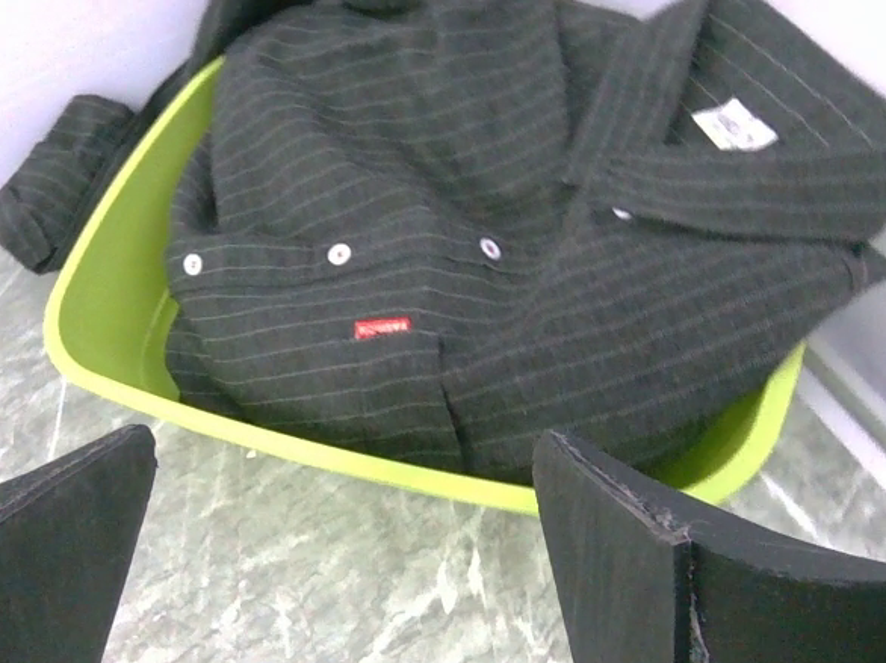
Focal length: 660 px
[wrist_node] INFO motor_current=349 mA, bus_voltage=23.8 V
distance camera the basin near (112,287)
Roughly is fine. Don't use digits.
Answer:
Thirty-eight centimetres.
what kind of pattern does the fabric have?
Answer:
thin, light stripes on dark cloth
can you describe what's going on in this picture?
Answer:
a dark garment with buttons is bundled up in a lime green tub, with some of it spilling over the rim. the tub sits on a grey, marbled-looking floor near a pale wall. two dark gripper fingers poke in from the bottom of the view.
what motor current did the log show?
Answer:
the log showed a motor current of 349 mA.
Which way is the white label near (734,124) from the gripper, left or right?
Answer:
Right.
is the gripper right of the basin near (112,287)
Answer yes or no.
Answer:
Yes.
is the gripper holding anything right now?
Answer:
no, nothing between its fingers
